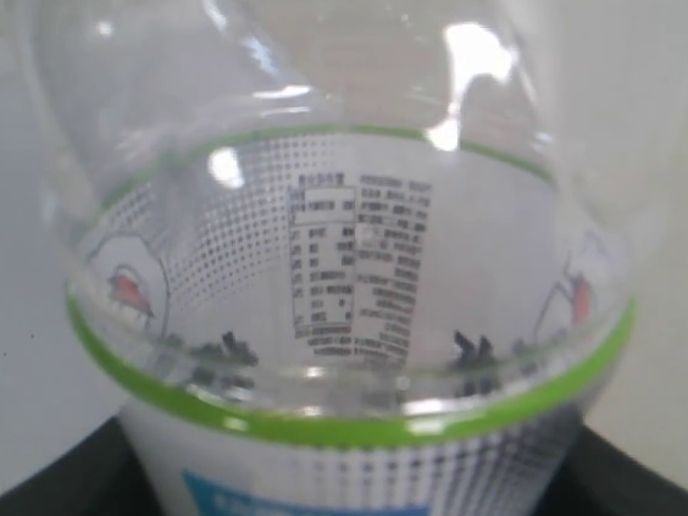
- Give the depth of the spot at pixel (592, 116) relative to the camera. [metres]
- 0.341 m
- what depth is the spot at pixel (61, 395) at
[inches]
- 9.3 in
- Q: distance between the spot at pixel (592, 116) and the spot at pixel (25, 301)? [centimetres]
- 30.5 cm
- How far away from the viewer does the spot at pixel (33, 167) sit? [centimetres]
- 30.4 cm
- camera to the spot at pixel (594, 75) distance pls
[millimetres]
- 350 mm
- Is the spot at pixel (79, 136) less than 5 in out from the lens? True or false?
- false
